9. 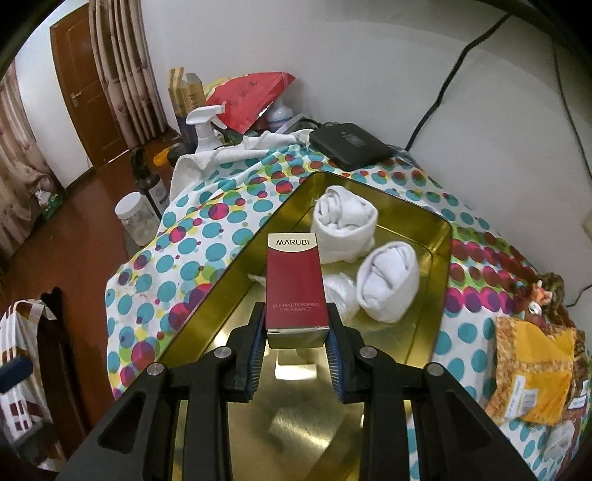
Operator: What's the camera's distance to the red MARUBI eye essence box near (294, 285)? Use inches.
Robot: around 4.3 in
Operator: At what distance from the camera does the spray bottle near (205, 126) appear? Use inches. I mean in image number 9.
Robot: around 13.8 in
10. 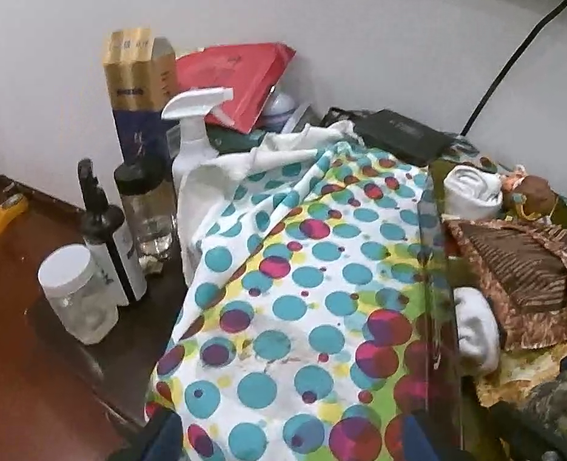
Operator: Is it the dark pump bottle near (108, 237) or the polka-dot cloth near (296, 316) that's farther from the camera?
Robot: the dark pump bottle
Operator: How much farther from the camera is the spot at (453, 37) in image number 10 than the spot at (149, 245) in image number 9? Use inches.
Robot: 6.7 in
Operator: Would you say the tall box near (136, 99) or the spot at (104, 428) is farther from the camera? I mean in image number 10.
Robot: the spot at (104, 428)
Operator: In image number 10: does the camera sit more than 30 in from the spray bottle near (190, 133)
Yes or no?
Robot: no
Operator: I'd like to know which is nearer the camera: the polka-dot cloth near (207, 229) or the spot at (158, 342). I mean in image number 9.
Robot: the spot at (158, 342)
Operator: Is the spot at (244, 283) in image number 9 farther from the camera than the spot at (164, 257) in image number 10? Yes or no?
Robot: no
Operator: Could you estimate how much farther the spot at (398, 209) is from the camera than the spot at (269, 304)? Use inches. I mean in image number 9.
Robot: around 4.1 in
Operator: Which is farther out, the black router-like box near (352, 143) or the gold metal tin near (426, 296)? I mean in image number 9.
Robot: the black router-like box
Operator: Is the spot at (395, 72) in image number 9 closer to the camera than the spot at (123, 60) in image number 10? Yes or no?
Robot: yes
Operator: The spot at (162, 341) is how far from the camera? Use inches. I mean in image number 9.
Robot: around 7.0 in
